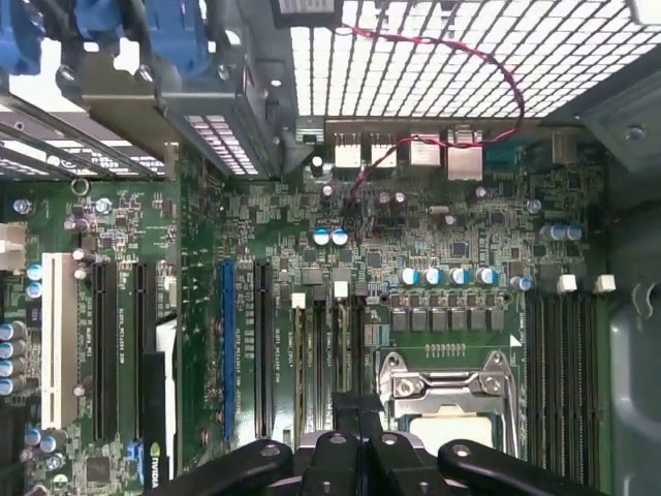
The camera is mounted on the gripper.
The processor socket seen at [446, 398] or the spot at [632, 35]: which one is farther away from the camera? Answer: the processor socket seen at [446, 398]
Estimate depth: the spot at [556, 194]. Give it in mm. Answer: 222 millimeters
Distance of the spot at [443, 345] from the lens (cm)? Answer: 21.7 centimeters
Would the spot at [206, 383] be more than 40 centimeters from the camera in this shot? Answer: nope
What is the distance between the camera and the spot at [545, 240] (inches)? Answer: 8.7 inches
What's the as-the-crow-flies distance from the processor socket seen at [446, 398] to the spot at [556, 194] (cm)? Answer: 12.5 centimeters
